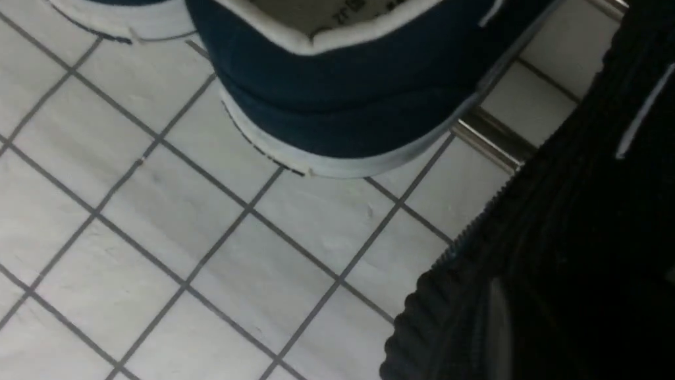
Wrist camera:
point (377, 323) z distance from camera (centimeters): 22
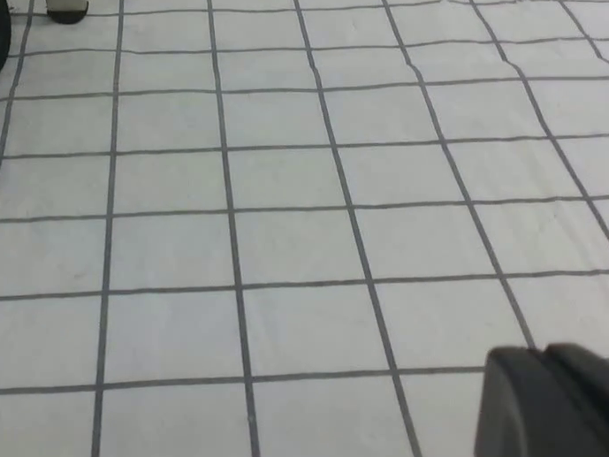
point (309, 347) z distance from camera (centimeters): 28
